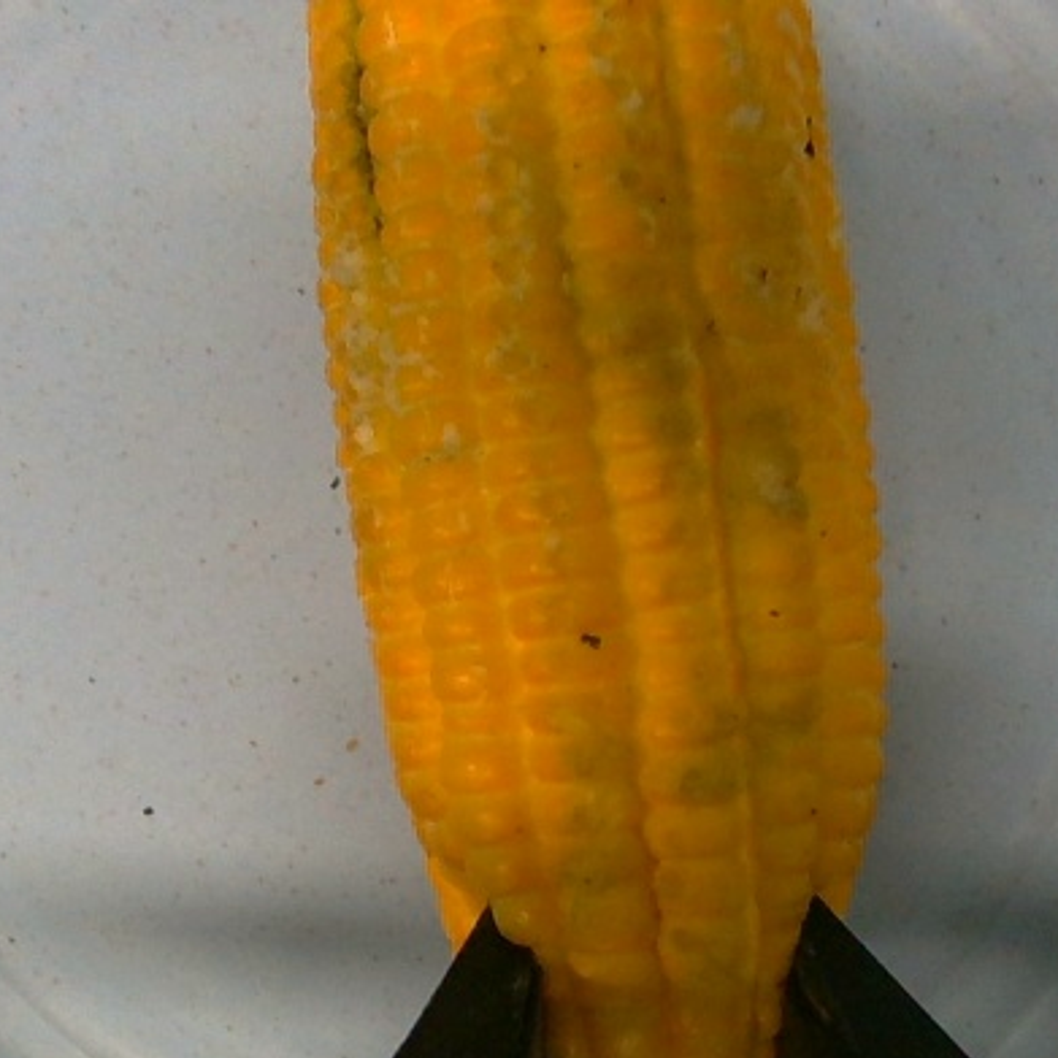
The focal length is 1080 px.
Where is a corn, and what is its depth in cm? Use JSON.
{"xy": [604, 458], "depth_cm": 8.1}
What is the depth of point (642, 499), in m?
0.081
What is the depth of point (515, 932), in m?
0.086
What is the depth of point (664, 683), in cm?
8.2
